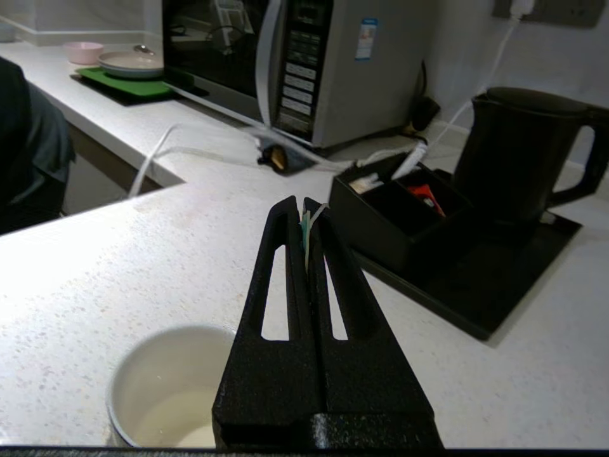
By what amount is the point at (80, 262) deeper than the cup at pixel (169, 380)?
1) 28.3cm
2) 17.5cm
3) 46.0cm
4) 74.6cm
2) 17.5cm
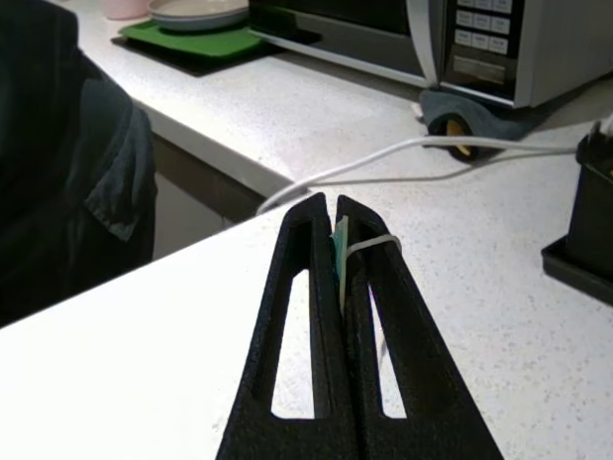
By what amount is the point at (191, 123) deeper than the point at (523, 165)?
1) 14.3cm
2) 7.2cm
1) 14.3cm
